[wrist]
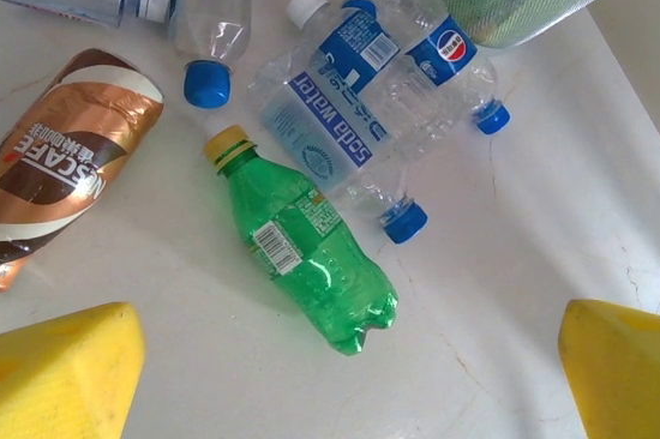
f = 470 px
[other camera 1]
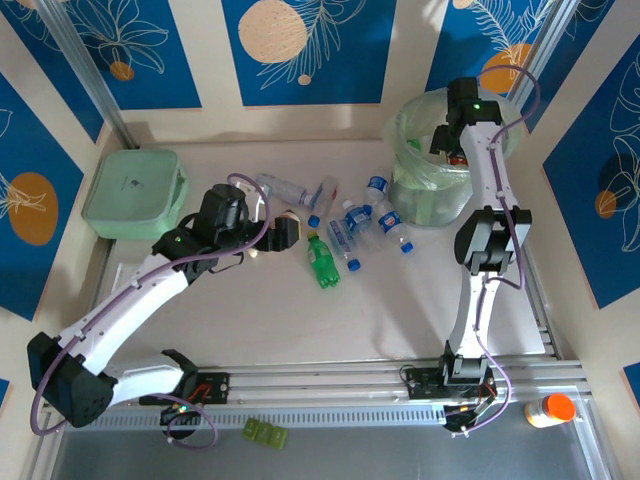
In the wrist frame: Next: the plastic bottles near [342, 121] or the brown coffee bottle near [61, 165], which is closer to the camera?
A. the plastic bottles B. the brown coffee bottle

B

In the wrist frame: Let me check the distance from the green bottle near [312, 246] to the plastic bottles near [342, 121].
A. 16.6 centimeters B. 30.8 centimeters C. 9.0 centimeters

C

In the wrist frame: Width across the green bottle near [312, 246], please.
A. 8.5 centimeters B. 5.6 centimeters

B

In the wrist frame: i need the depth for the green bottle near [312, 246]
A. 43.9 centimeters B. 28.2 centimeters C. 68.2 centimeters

B

